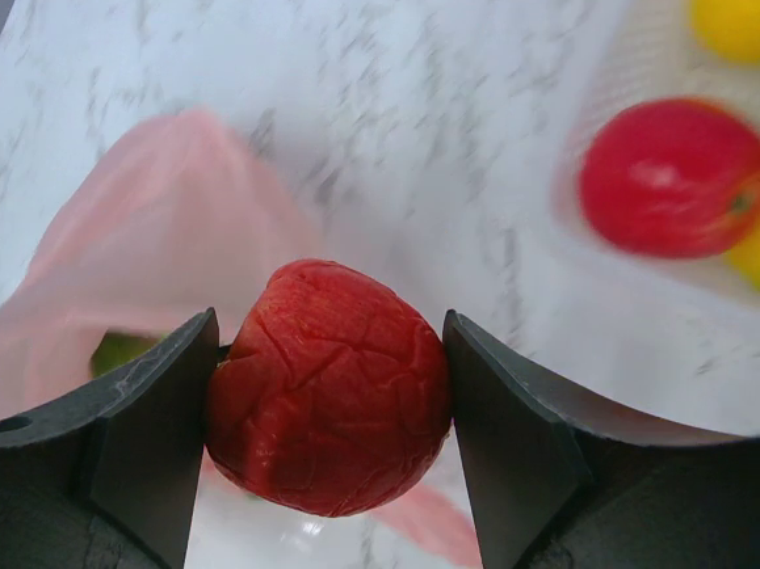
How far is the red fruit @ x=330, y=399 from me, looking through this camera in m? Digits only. 0.112
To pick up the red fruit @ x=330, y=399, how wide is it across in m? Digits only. 0.056
